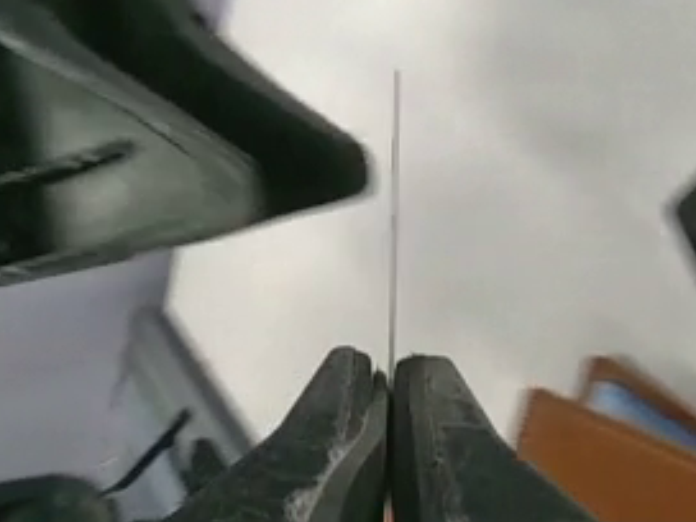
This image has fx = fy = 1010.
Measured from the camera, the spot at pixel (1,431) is 80.8 centimetres away.
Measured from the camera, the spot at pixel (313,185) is 25.8 centimetres away.
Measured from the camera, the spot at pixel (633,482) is 27.1 centimetres away.
